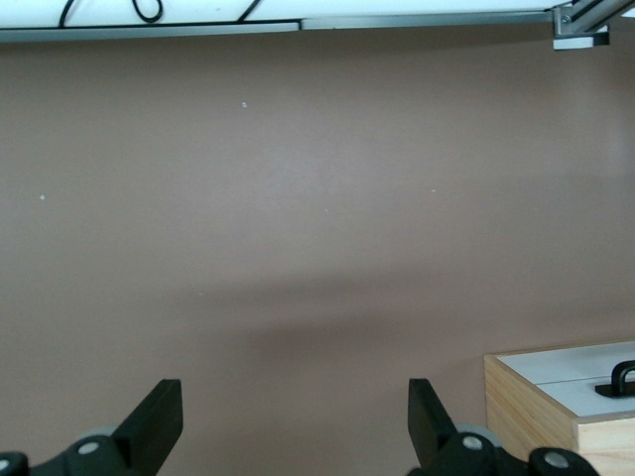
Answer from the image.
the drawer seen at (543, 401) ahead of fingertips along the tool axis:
27.5 centimetres
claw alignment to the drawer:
right 27.3 centimetres, down 15.1 centimetres
